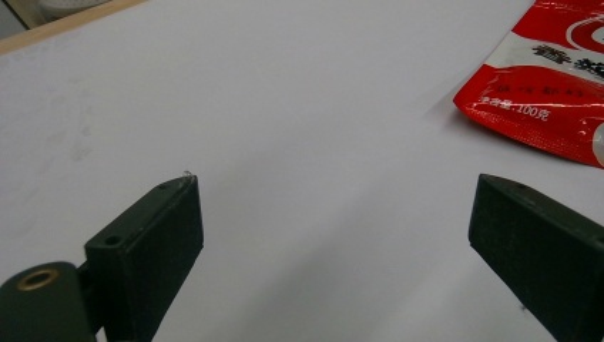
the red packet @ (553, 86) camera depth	0.182 meters
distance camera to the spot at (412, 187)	0.173 meters
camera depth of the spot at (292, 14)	0.295 meters
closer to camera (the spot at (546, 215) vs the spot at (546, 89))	the spot at (546, 215)
